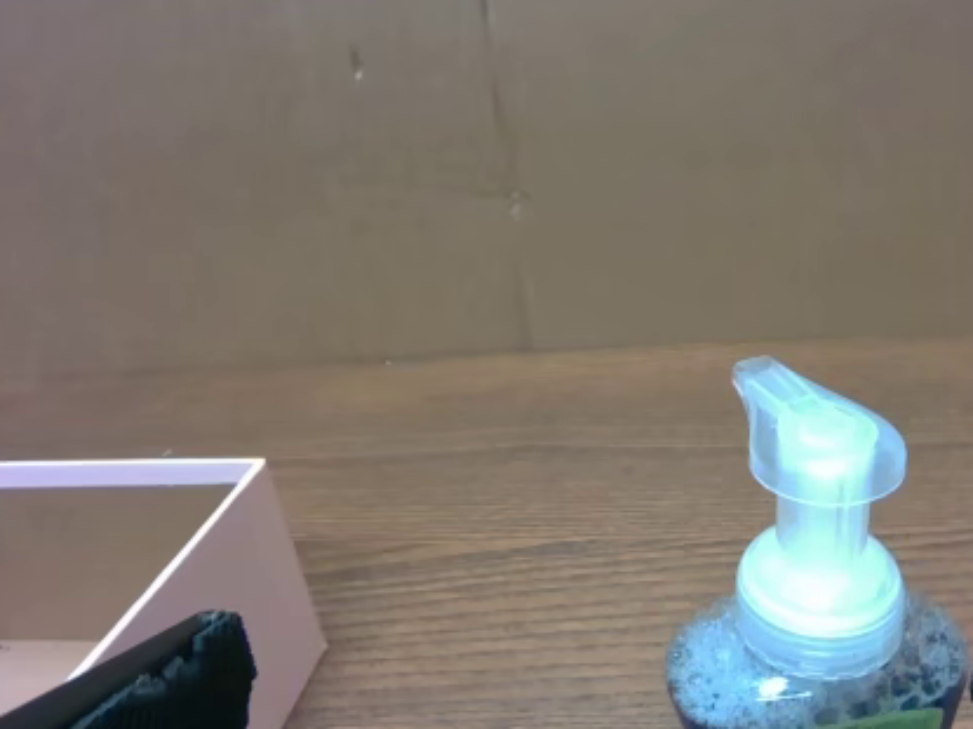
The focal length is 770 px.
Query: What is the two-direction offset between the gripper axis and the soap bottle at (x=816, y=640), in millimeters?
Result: Right: 52 mm, down: 64 mm.
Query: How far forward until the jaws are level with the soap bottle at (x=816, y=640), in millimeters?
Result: Approx. 71 mm.
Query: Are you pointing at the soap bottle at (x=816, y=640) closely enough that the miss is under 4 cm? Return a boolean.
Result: false
